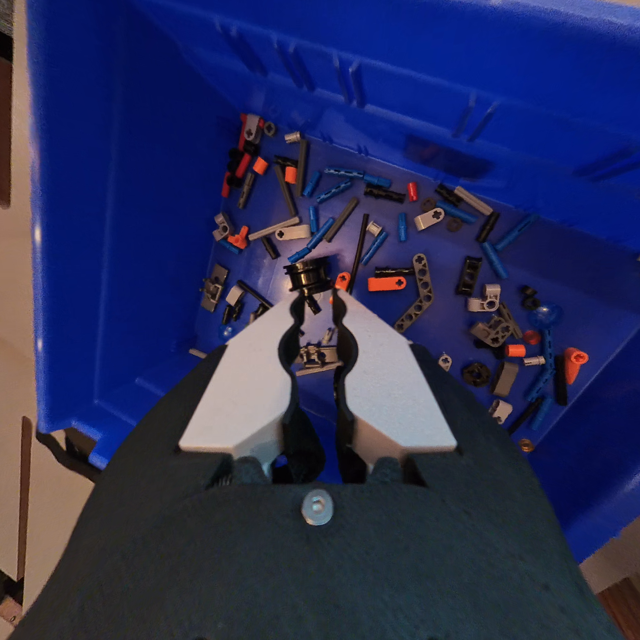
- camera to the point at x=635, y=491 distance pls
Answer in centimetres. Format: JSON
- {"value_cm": 12.3}
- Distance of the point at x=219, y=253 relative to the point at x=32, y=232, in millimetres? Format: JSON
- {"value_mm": 102}
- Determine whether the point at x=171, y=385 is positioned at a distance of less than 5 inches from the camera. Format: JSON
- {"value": false}
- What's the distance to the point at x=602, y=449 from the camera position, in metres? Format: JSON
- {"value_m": 0.139}
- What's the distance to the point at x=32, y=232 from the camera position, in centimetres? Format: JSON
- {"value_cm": 11.1}
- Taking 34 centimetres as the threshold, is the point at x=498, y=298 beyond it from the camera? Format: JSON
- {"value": false}
